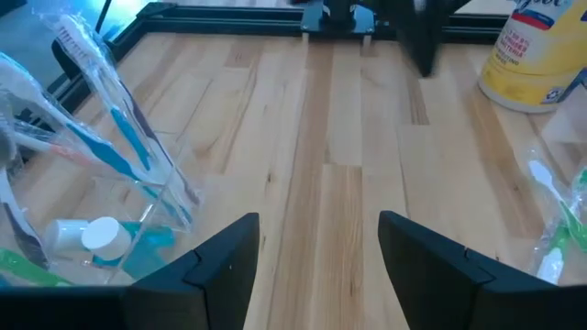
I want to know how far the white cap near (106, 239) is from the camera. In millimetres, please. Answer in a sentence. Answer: Along the camera's viewing axis, the white cap near (106, 239) is 194 millimetres out.
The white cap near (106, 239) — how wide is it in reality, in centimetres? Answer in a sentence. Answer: The width of the white cap near (106, 239) is 3.0 centimetres.
